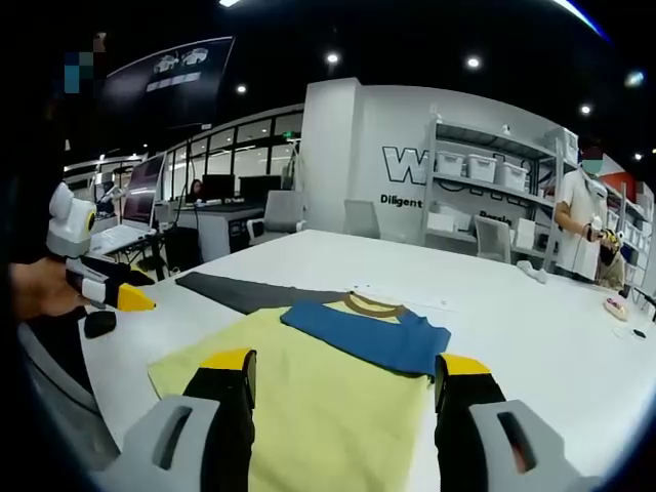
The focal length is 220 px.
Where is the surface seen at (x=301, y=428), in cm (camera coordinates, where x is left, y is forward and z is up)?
(4.2, 17.5, -18.4)

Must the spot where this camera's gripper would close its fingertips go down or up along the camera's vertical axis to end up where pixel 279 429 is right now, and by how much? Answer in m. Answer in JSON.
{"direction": "down", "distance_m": 0.128}

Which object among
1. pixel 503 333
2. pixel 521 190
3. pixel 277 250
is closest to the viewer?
pixel 503 333

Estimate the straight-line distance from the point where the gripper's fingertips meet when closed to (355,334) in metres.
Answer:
0.24

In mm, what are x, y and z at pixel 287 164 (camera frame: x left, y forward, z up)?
(679, 2501, 1171)

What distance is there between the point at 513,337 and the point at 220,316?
60.1 cm

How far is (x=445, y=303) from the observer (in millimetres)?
478

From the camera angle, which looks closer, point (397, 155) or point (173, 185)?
point (397, 155)

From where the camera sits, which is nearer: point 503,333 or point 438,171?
point 503,333

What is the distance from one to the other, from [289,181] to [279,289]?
2.32 metres

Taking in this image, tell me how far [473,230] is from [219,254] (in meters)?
2.75

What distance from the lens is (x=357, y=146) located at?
2.49 metres

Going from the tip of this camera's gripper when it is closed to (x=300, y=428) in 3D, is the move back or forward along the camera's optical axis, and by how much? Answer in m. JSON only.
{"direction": "forward", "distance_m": 0.047}

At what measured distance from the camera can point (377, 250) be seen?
2.959 ft

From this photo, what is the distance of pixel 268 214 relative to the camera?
227.7cm

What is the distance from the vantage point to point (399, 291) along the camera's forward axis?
1.762 feet

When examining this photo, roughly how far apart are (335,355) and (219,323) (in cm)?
22.0

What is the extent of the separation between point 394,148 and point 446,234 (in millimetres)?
1296

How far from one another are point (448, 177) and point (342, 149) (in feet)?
4.23

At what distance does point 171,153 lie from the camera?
14.584ft

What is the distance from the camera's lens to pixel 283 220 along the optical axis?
2.30 m

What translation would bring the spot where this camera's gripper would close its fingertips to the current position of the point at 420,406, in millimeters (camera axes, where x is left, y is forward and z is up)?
(-83, 72, -122)

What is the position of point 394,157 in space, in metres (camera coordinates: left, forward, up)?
(-0.655, 2.430, 1.238)

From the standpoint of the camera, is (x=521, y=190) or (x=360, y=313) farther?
(x=521, y=190)

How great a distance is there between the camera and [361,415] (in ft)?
0.65

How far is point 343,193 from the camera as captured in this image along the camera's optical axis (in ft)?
8.20

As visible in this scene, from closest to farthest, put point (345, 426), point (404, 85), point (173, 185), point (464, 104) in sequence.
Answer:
point (345, 426)
point (464, 104)
point (404, 85)
point (173, 185)
